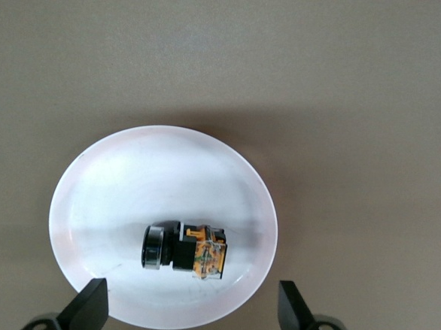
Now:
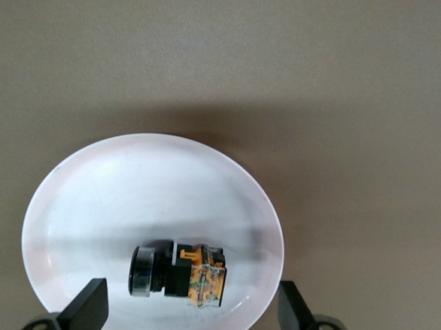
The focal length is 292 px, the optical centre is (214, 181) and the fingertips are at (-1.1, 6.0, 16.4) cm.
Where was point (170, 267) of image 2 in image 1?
[178, 243]
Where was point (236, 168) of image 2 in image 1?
[236, 156]
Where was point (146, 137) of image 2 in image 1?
[157, 128]
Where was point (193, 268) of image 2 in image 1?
[198, 244]
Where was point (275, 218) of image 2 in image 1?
[270, 202]
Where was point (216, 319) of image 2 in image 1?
[217, 294]
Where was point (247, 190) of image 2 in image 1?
[246, 176]
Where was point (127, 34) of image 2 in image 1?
[142, 40]
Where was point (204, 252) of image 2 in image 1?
[207, 231]
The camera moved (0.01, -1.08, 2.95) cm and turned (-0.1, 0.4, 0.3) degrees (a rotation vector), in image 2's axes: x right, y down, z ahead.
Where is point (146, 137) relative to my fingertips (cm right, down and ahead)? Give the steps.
Match in image 1: (157, 128)
Lens distortion: small
Corrected for the turn = (157, 128) rotated by (0.1, -0.4, -0.3) degrees = (155, 128)
Disparity in x = 155 - 146 = 9 px, too small to triangulate
Depth by eye ≈ 18.7 cm
Right of the camera = (x - centre x) * depth / focal length = (146 - 214) * 18.7 / 292 = -4.4 cm
Down from the camera = (y - centre y) * depth / focal length = (137 - 181) * 18.7 / 292 = -2.8 cm
Offset = (right, down, depth) - fingertips = (-4.4, -2.8, 18.7) - (-1.1, 6.0, 16.4) = (-3.3, -8.8, 2.3) cm
Between the fingers? no
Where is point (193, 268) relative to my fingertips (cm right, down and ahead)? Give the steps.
Match in image 1: (198, 244)
Lens distortion: small
Corrected for the turn = (198, 244) rotated by (0.1, -0.4, -0.3) degrees = (196, 244)
Disparity in y = 244 - 268 = -24 px
Pixels from centre = 244 - 181 = 63 px
Depth = (focal length * move down - pixels from centre * move ahead) / disparity = (292 * (-1.08) - 63 * 2.95) / (-24) = (-315.36 - 185.85) / (-24) = -501.21 / (-24) = 20.9 cm
Right of the camera = (x - centre x) * depth / focal length = (193 - 214) * 20.9 / 292 = -1.5 cm
Down from the camera = (y - centre y) * depth / focal length = (268 - 181) * 20.9 / 292 = 6.2 cm
Offset = (right, down, depth) - fingertips = (-1.5, 6.2, 20.9) - (-1.1, 6.0, 16.4) = (-0.4, 0.2, 4.5) cm
Between the fingers? no
